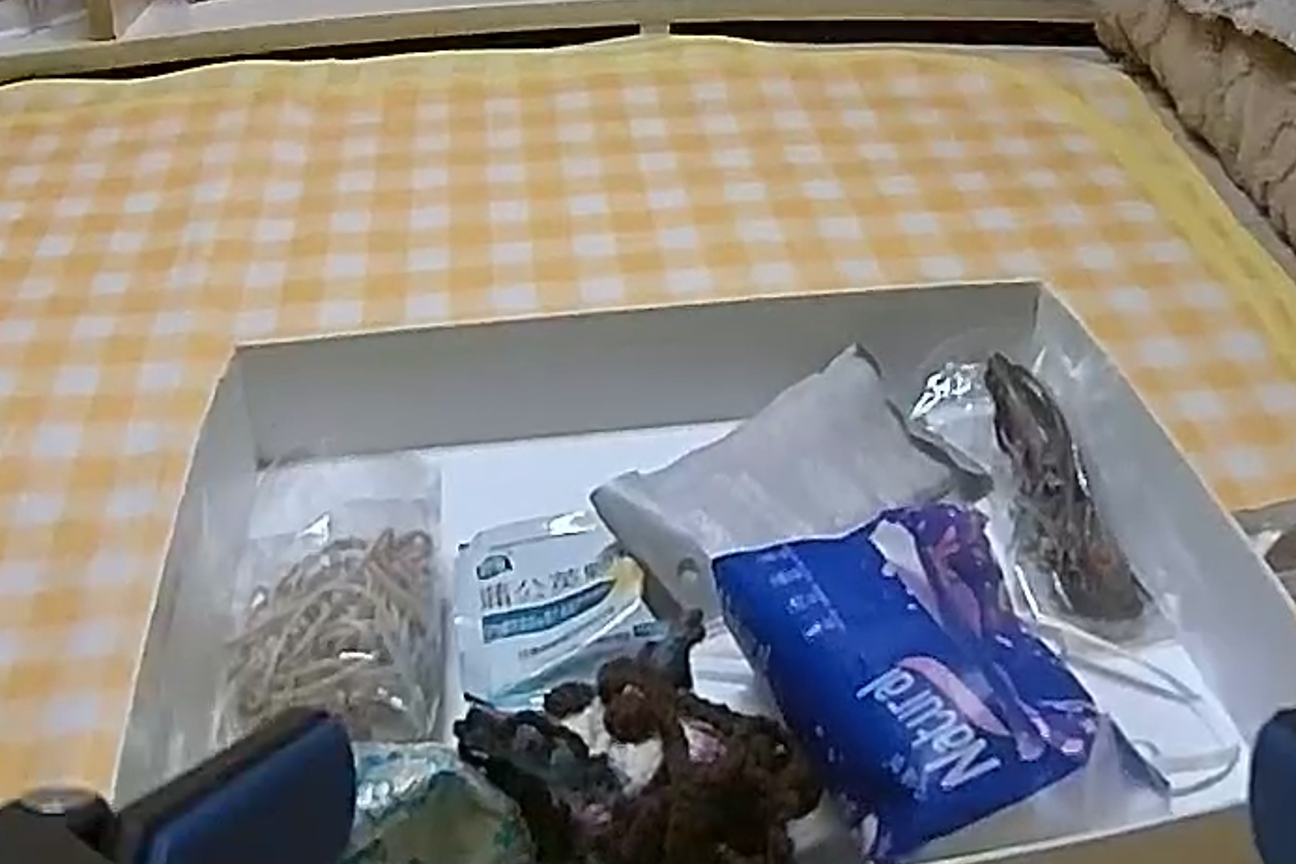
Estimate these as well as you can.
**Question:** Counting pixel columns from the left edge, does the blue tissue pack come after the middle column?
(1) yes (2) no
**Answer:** (1)

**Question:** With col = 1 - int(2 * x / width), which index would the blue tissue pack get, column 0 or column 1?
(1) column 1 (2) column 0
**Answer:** (2)

